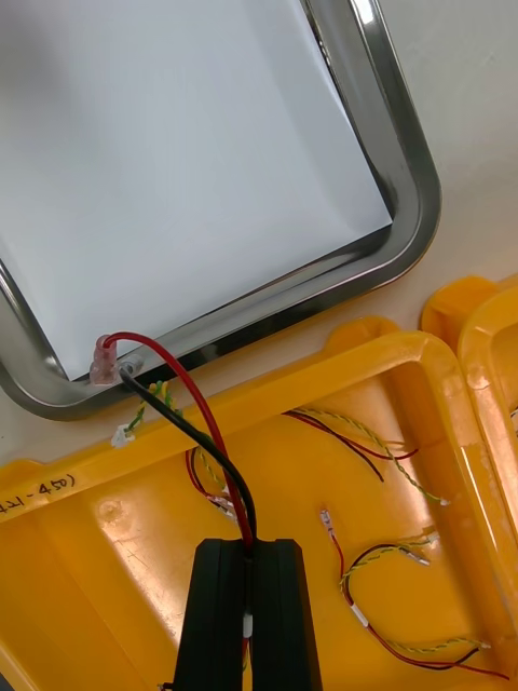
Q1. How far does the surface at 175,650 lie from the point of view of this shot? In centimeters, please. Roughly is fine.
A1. That's 33 centimeters.

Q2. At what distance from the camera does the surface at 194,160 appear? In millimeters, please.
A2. Looks like 231 millimeters.

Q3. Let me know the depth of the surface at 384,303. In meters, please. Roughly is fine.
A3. The surface at 384,303 sits about 0.25 meters away.

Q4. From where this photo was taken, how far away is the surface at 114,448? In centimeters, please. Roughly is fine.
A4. 21 centimeters.

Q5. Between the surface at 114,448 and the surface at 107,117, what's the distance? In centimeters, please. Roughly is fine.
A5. Close to 17 centimeters.

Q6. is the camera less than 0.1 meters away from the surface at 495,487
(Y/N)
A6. N

